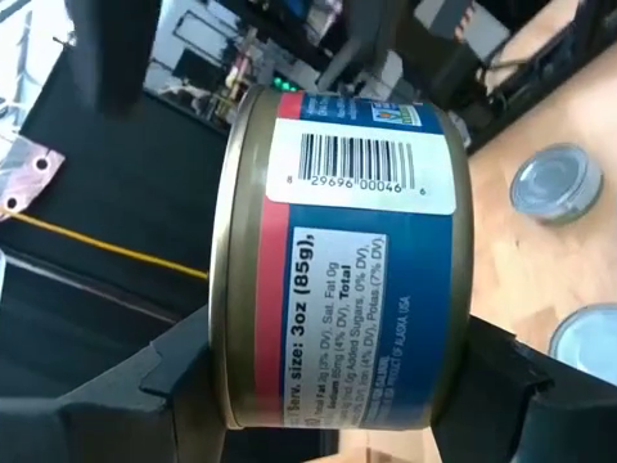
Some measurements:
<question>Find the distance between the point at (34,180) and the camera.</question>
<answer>1.66 meters</answer>
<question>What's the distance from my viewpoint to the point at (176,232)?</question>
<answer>1.81 meters</answer>
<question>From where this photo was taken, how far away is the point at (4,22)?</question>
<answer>2.61 meters</answer>
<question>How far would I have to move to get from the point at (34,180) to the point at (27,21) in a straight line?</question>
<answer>1.75 meters</answer>
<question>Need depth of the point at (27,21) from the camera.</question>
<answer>2.69 meters</answer>
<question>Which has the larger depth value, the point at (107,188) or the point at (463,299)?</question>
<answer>The point at (107,188)</answer>
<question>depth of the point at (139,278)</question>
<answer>1.76 meters</answer>
